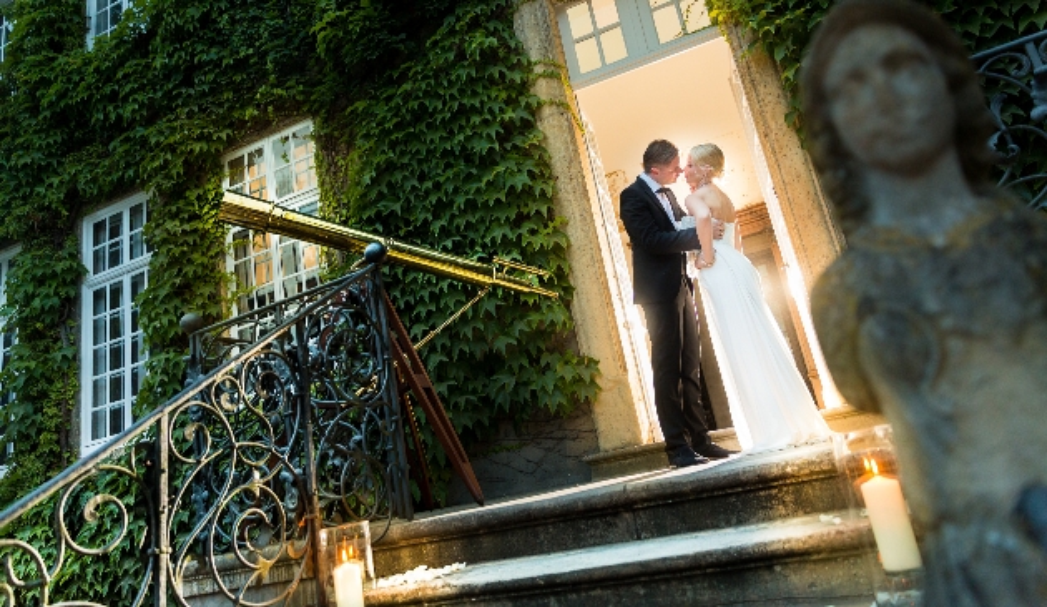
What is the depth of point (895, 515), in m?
1.02
